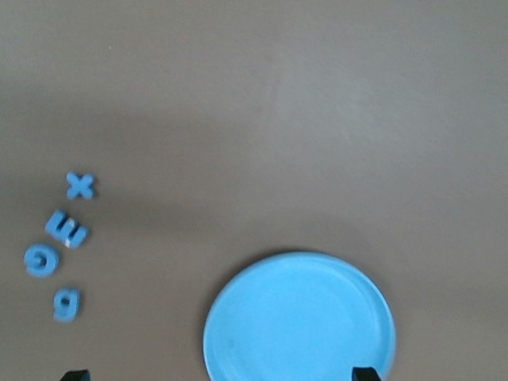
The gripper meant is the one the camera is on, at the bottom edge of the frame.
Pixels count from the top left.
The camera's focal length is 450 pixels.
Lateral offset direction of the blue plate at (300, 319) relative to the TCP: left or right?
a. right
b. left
a
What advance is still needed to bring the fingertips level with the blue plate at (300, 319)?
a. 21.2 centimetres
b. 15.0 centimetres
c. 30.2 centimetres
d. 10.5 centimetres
c
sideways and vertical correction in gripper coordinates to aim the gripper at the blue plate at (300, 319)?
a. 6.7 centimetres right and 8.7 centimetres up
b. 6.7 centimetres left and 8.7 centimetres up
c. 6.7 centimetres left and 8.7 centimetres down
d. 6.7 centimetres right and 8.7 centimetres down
d
